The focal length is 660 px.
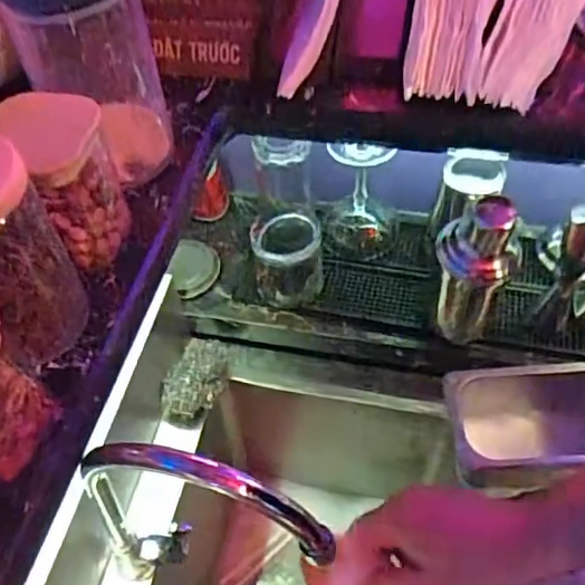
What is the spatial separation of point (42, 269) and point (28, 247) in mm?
17

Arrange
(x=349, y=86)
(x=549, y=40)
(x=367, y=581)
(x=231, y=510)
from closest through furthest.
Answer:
(x=367, y=581) → (x=549, y=40) → (x=349, y=86) → (x=231, y=510)

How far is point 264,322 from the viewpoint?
772mm

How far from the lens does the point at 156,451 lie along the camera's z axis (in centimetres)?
39.2

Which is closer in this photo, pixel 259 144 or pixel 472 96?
pixel 472 96

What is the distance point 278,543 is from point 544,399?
45.6 cm

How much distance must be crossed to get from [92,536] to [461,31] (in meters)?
0.586

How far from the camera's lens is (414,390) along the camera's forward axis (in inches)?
31.22

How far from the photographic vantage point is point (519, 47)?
1.939 ft

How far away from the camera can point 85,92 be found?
21.86 inches

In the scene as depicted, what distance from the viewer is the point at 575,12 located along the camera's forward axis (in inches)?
23.03

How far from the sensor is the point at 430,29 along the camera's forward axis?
1.875ft

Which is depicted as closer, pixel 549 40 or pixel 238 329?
pixel 549 40

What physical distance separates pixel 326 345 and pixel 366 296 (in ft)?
0.244

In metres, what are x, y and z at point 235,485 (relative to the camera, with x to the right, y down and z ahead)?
(-0.035, 0.116, 0.385)

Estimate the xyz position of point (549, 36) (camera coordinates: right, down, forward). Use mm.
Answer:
(218, -216, 585)

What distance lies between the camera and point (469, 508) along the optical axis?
0.493 m

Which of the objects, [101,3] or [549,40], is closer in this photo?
[101,3]

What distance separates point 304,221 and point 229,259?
0.405 ft

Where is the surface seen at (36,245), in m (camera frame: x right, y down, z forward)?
(-0.165, -0.030, 0.417)

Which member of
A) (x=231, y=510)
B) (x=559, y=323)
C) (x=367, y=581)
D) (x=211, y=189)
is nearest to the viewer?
(x=367, y=581)

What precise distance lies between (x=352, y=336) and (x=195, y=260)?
0.708ft

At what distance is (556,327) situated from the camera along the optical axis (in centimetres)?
74.0
